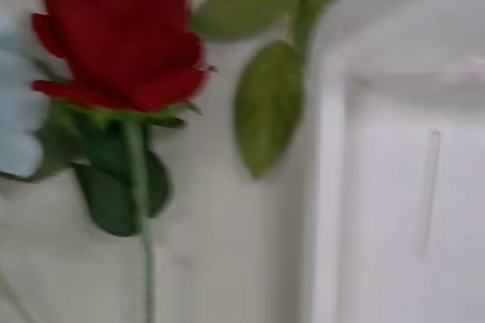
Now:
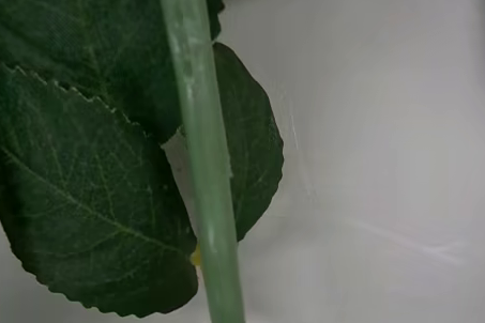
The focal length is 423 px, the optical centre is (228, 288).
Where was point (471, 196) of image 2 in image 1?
[218, 204]
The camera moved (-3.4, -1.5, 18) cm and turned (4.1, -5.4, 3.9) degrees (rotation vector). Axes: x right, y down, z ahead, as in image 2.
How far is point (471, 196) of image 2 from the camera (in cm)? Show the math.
In image 1: (218, 204)
Lens distortion: small
With the camera's turn undone = (218, 204) rotated by (-4.1, 5.4, -3.9) degrees = (253, 234)
Disparity in x = 253 - 471 = -218 px
Pixels from centre = 253 - 228 = 25 px
Depth = (focal length * move right - pixels from centre * move ahead) / disparity = (423 * (-3.4) - 25 * 18) / (-218) = (-1438.2 - 450) / (-218) = -1888.2 / (-218) = 8.7 cm
